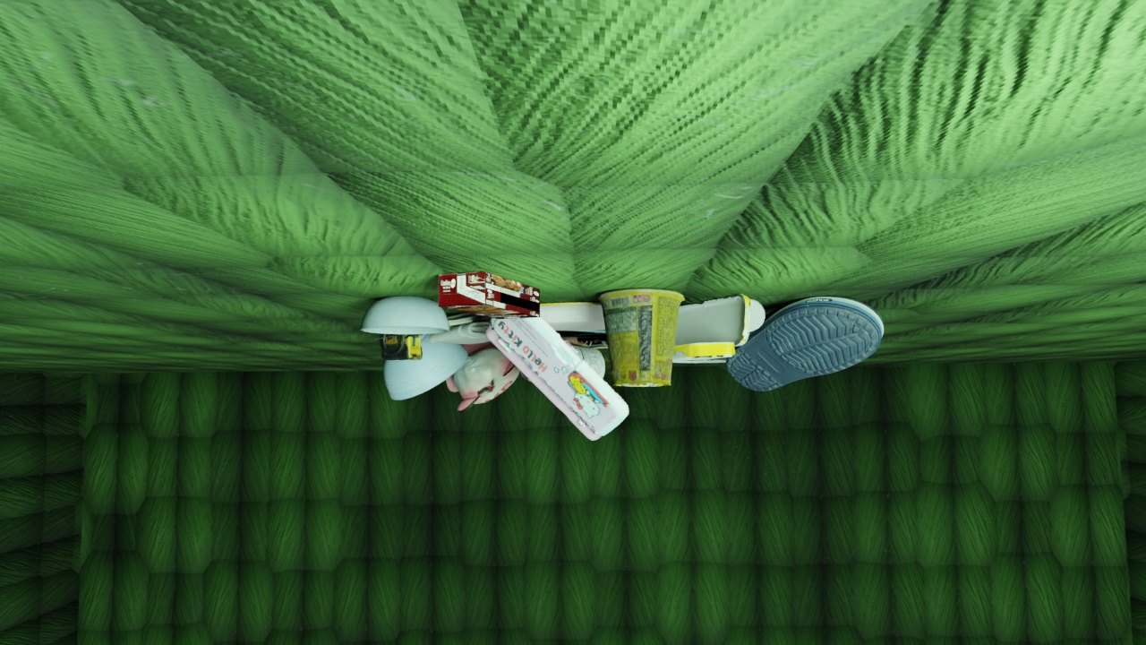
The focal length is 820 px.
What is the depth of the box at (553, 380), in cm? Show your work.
Edge pixels: (494, 317), (611, 432)
True size ~ 19.9 cm
Size in the image = sqrt((611 - 494)**2 + (432 - 317)**2) = 164 px
Depth = focal length * true size / size in the image = 820 * 19.9 / 164 = 99.5 cm
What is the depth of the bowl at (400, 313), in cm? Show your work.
Edge pixels: (363, 320), (448, 320)
True size ~ 10.3 cm
Size in the image = 448 - 363 = 85 px
Depth = focal length * true size / size in the image = 820 * 10.3 / 85 = 99.4 cm
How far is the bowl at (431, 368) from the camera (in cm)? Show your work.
Edge pixels: (386, 389), (461, 345)
True size ~ 14.7 cm
Size in the image = sqrt((461 - 386)**2 + (389 - 345)**2) = 87 px
Depth = focal length * true size / size in the image = 820 * 14.7 / 87 = 138.6 cm
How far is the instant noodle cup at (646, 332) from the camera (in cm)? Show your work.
Edge pixels: (641, 288), (641, 387)
True size ~ 11.5 cm
Size in the image = 387 - 288 = 99 px
Depth = focal length * true size / size in the image = 820 * 11.5 / 99 = 95.3 cm
